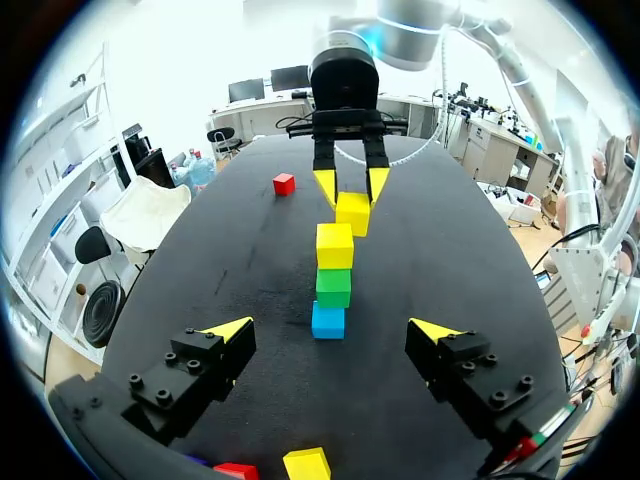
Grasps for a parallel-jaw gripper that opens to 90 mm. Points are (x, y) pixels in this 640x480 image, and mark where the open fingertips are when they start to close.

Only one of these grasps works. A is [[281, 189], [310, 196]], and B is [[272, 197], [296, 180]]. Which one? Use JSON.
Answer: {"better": "B", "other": "finger_hits_object"}

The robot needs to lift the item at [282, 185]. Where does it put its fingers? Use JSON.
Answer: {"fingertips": [[269, 191], [300, 185]]}

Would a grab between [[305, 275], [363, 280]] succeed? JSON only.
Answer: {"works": true}

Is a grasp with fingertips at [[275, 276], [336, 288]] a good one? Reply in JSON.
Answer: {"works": false, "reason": "slips"}

